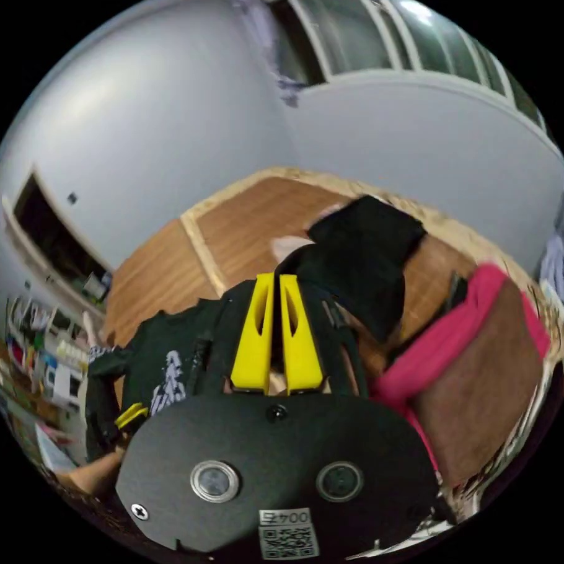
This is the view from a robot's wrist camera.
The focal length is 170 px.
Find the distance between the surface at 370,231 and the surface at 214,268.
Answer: Approximately 604 millimeters.
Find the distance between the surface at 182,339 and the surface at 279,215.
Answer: Approximately 672 millimeters.
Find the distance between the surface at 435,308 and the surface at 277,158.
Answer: Approximately 1583 millimeters.
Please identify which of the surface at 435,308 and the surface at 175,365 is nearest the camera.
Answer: The nearer one is the surface at 435,308.
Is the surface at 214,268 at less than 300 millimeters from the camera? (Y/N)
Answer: N
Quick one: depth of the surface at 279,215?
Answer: About 790 millimeters from the camera.
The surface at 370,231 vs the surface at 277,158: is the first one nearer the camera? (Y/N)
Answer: Y
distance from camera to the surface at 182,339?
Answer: Estimated at 524 millimeters.
